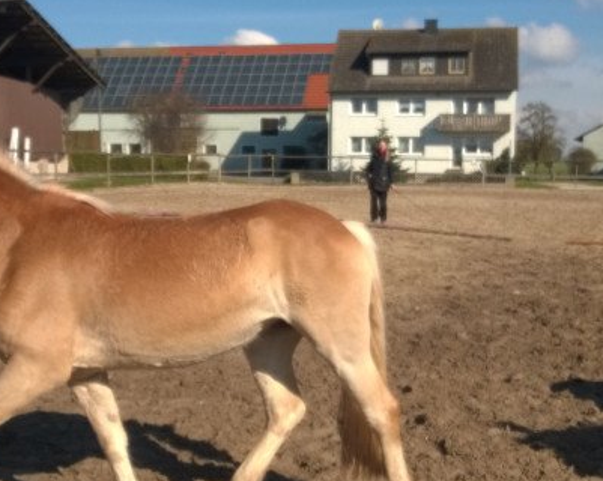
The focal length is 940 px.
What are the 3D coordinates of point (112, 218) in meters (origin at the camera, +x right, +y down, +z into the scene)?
(-1.00, -0.11, 4.95)

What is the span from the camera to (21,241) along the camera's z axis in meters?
4.88

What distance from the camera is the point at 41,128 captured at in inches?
1678

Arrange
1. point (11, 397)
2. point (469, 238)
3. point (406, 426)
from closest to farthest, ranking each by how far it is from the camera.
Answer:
1. point (11, 397)
2. point (406, 426)
3. point (469, 238)

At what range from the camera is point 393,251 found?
1621 centimetres

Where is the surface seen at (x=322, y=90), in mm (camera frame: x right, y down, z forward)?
(1650, -11771, 74747)

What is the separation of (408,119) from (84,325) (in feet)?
215

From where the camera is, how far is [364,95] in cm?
6788

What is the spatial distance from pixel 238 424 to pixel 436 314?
4.28m

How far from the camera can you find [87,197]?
17.2 ft

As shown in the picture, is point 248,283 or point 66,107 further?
point 66,107

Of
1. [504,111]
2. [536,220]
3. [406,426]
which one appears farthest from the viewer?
[504,111]

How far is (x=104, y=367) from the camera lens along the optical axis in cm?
478

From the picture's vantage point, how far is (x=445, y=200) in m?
34.3

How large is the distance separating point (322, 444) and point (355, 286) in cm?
183

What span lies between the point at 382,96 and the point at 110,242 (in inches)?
2545

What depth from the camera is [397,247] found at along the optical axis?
55.5 feet

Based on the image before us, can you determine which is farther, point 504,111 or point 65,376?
point 504,111

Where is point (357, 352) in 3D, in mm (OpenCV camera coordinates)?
(277, 558, 4694)

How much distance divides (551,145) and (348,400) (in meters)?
74.9

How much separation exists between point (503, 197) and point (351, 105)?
3250 centimetres

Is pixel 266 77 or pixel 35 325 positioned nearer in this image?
pixel 35 325

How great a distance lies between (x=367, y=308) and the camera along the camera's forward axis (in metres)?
4.80
